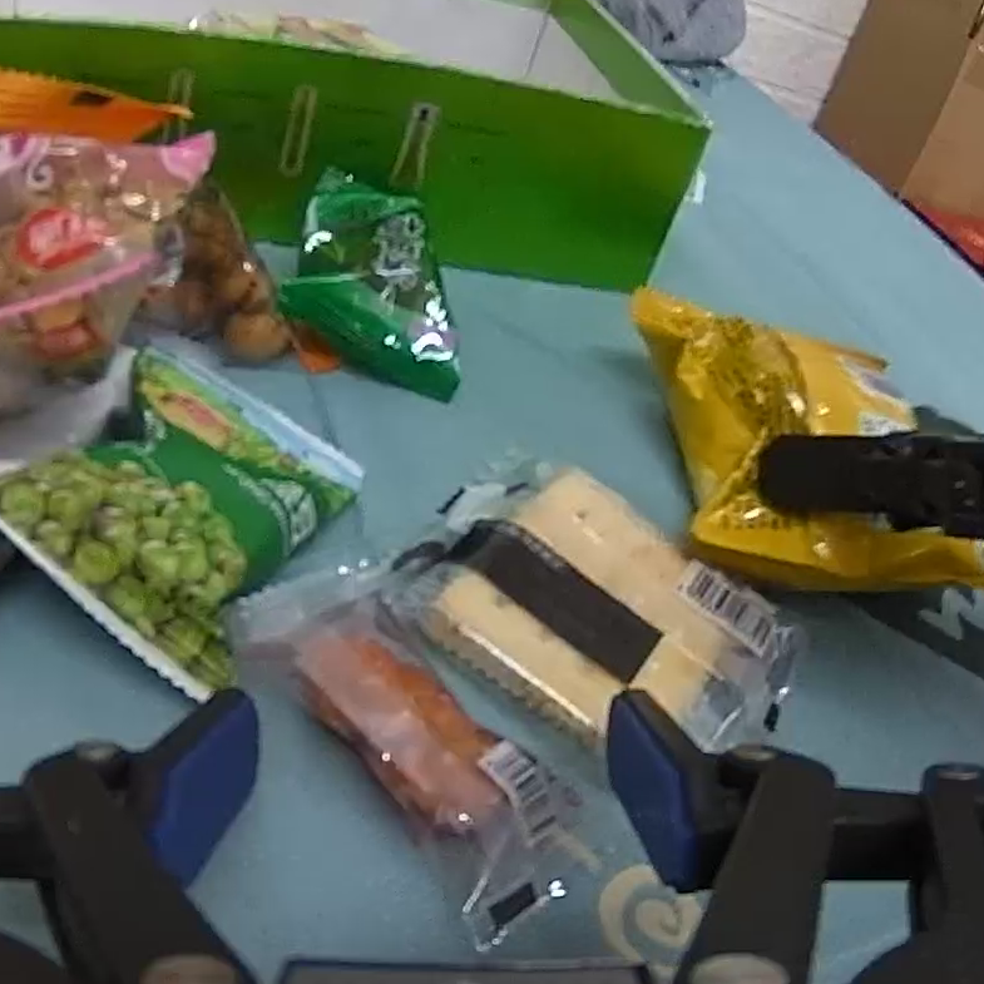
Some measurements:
Query: Between the wrapped wafer pack at <592, 602> and the green box, which is nearer the lens?
Result: The wrapped wafer pack.
Query: Between the orange snack and the green triangular pack at <379, 288>, which is nearer the lens?
Result: The orange snack.
Query: So how far away from us is the green pea pack at <153, 514> in this picture? I need it in centimeters. No need to be exact.
Result: 16 centimeters.
Query: what length is the wrapped wafer pack at <592, 602>
I need it in centimeters. No need to be exact.
Result: 9 centimeters.
